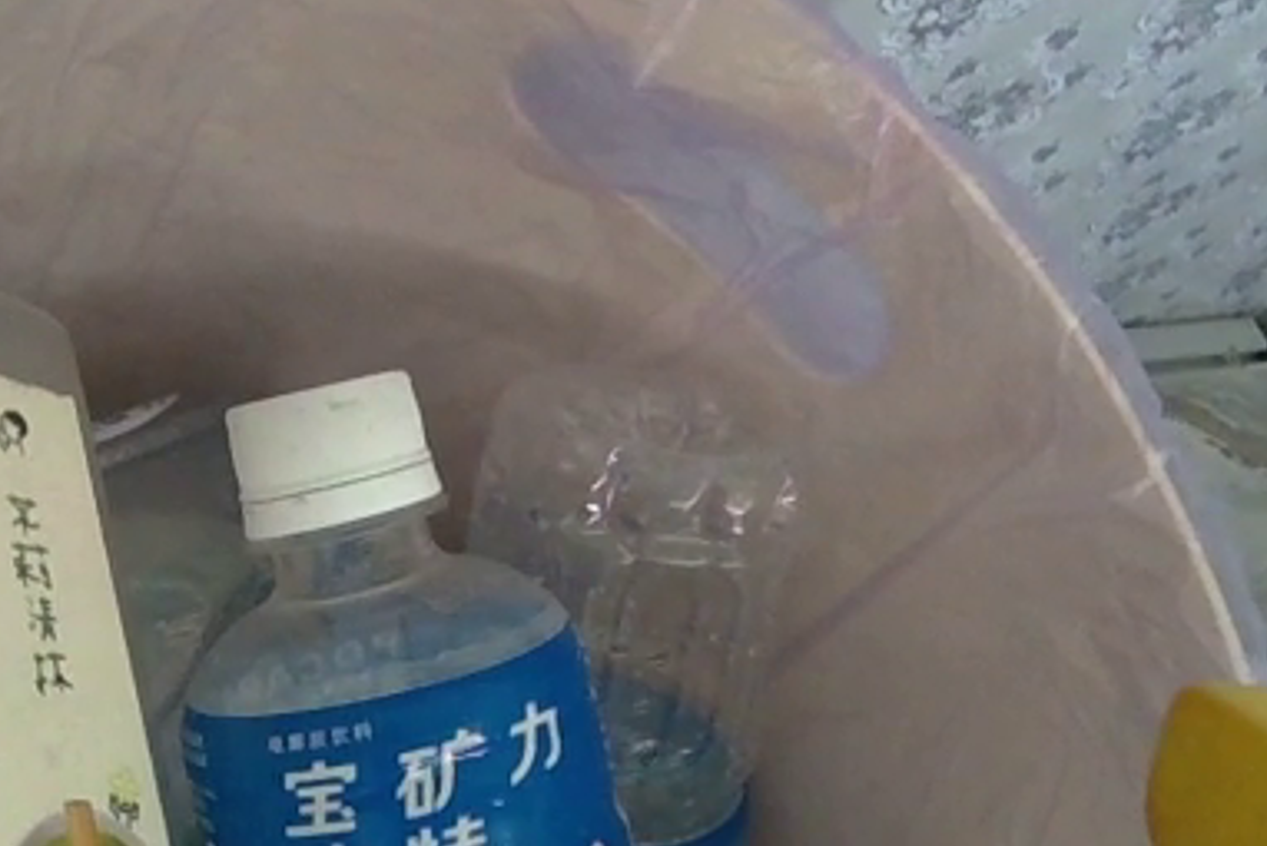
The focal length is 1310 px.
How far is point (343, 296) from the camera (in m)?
0.306
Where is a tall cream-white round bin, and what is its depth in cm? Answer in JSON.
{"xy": [300, 68], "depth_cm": 25.4}
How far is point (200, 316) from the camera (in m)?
0.318
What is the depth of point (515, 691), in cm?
18.1
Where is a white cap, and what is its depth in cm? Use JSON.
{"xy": [336, 456], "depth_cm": 19.3}
